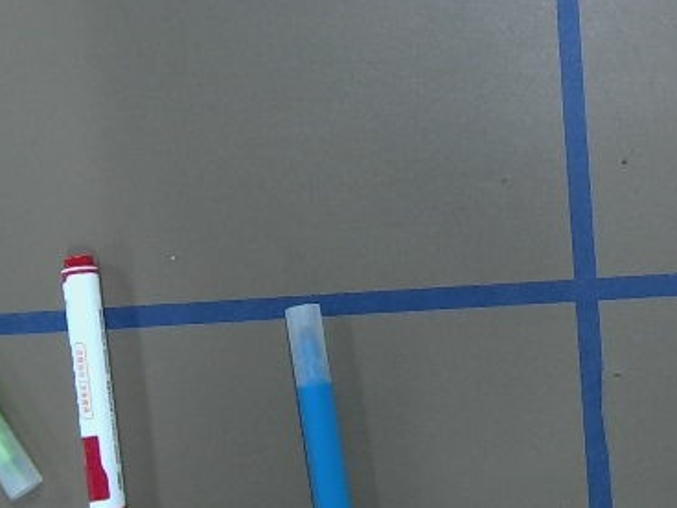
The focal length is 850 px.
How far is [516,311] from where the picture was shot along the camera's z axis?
1.223ft

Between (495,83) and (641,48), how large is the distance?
6.8cm

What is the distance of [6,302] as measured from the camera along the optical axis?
0.410m

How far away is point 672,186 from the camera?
369 millimetres

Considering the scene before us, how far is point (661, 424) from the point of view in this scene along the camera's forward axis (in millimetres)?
357

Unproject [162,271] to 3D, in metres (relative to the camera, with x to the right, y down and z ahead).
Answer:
(-0.080, 0.008, 0.400)

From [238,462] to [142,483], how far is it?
1.75 inches

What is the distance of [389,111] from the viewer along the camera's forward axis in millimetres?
393

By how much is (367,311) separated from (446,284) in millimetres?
38

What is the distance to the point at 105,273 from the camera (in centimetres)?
40.4

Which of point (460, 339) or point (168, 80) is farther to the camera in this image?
point (168, 80)

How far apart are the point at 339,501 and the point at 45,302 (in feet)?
0.540

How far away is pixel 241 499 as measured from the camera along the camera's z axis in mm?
381

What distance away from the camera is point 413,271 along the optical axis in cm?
38.2

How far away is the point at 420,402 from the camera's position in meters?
0.374

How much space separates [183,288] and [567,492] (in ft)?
0.640

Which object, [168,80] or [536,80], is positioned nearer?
[536,80]

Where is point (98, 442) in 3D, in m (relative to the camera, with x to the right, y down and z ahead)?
(-0.104, 0.082, 0.380)

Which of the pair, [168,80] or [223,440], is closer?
[223,440]

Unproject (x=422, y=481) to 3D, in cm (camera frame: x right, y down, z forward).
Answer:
(3.7, 10.0, 37.0)

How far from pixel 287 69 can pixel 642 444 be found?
0.234 metres
